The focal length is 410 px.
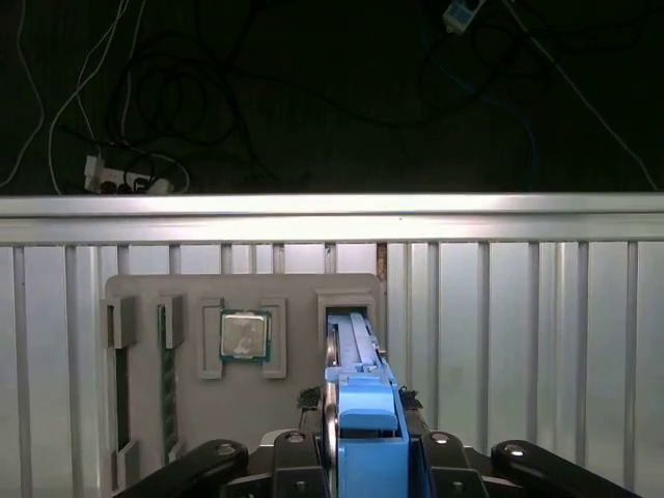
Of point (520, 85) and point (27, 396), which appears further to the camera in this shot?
point (520, 85)

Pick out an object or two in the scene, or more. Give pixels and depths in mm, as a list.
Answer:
- disk [354,353]: 182 mm

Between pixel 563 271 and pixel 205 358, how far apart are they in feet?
0.927

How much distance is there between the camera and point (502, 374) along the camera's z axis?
0.322 meters

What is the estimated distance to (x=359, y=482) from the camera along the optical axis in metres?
0.114

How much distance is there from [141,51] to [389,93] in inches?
27.15

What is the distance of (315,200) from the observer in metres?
0.313

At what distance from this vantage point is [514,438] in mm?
323

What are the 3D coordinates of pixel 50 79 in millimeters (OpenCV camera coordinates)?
(-777, -482, 1119)

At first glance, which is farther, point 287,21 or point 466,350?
point 287,21

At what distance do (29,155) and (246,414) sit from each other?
3.918 ft

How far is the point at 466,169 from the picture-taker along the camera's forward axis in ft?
3.752

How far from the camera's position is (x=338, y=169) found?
1131mm

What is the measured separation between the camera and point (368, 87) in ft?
3.689

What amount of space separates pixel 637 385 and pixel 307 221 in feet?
0.964

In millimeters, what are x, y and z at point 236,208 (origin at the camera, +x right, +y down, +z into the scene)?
(-73, -35, 312)

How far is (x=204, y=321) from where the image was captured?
29.9 cm
